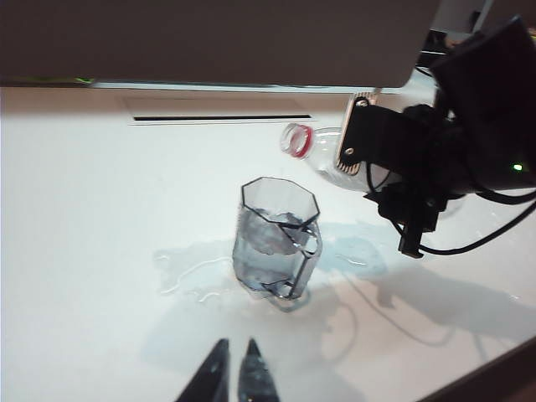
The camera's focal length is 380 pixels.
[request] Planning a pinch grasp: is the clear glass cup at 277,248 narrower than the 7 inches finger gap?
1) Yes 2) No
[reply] 1
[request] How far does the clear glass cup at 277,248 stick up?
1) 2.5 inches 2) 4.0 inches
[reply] 2
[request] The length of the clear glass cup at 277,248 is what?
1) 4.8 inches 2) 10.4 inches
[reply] 1
